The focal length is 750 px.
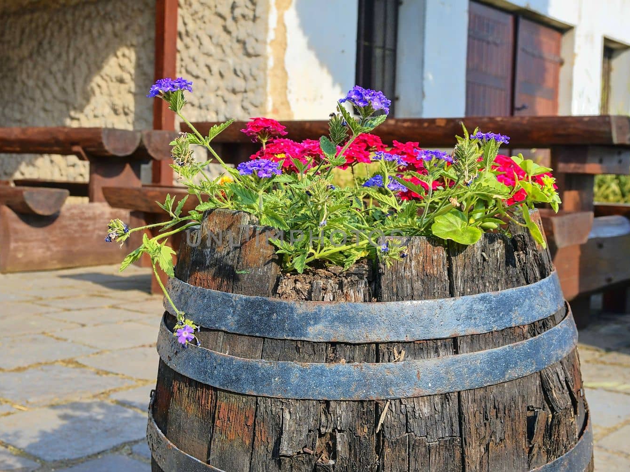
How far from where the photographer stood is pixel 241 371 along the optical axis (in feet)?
3.83

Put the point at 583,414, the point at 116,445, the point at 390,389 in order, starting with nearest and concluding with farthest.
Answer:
the point at 390,389 < the point at 583,414 < the point at 116,445

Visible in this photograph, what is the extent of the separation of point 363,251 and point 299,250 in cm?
10

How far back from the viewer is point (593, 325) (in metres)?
4.27

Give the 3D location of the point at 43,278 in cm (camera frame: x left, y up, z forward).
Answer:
(187, -29, 510)

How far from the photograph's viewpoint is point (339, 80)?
6.83 m

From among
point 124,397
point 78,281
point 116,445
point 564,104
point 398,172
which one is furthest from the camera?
point 564,104

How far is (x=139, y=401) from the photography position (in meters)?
2.55

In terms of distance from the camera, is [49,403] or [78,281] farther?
[78,281]

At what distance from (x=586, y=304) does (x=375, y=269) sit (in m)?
3.27

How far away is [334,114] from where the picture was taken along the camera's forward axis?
1.30 meters

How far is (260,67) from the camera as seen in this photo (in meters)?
6.39

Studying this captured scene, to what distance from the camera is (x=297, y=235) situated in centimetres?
122

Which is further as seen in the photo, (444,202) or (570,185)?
(570,185)

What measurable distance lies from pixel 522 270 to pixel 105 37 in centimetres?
742

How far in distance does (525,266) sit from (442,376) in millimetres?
258

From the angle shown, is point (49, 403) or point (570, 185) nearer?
point (49, 403)

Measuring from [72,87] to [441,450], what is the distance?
7995 mm

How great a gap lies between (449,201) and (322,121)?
2753mm

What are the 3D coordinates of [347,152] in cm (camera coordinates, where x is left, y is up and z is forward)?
(-6, 17, 150)

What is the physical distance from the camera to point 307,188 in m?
1.25

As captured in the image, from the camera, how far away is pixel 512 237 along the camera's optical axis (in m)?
1.27

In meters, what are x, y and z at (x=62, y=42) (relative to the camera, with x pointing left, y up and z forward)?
(2.89, 2.21, 8.51)
